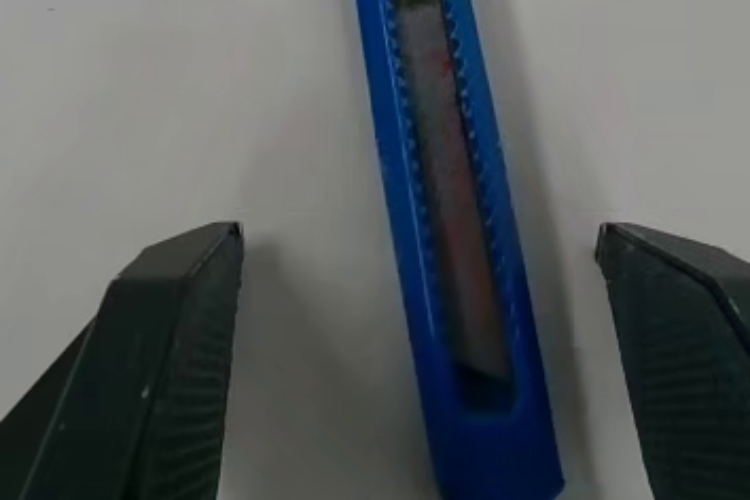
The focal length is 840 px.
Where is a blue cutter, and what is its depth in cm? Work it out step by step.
Location: (458, 251)
Opposite edges: (375, 127), (489, 106)
Size in the image = sqrt((489 - 375)**2 + (127 - 106)**2) = 116 px
Actual size ~ 1.5 cm
Distance from the camera = focal length * actual size / size in the image = 840 * 1.5 / 116 = 10.9 cm
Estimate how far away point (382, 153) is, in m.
0.108
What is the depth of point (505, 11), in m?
0.119
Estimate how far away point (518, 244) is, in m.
0.104
